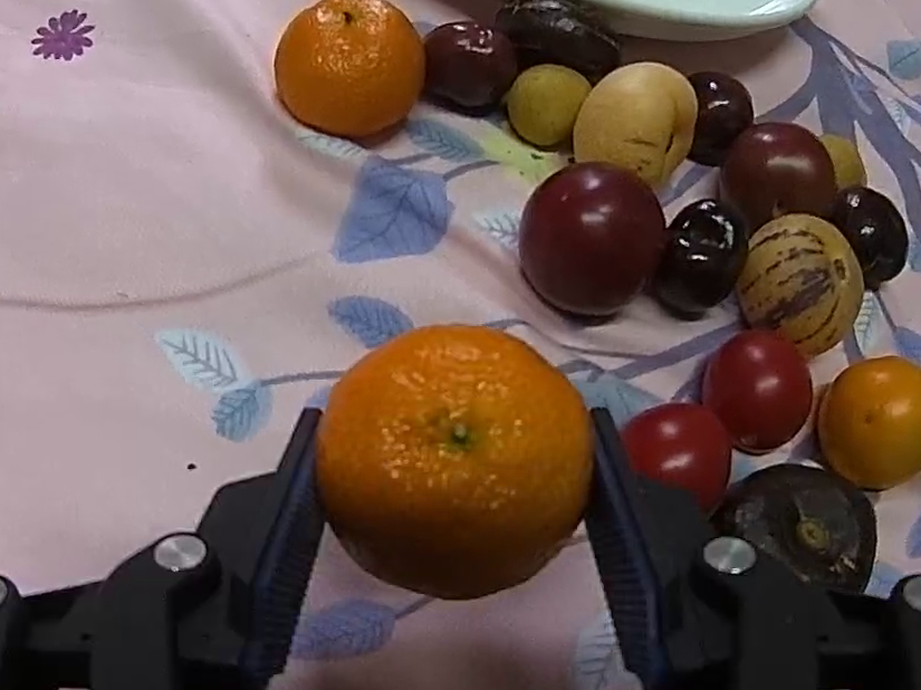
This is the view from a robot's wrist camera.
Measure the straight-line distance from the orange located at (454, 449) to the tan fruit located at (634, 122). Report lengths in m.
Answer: Estimated: 0.126 meters.
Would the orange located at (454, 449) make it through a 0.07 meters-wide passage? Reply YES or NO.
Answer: YES.
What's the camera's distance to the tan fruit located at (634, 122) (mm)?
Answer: Its depth is about 189 millimeters.
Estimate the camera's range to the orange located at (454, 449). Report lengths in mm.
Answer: I'd estimate 95 millimeters.
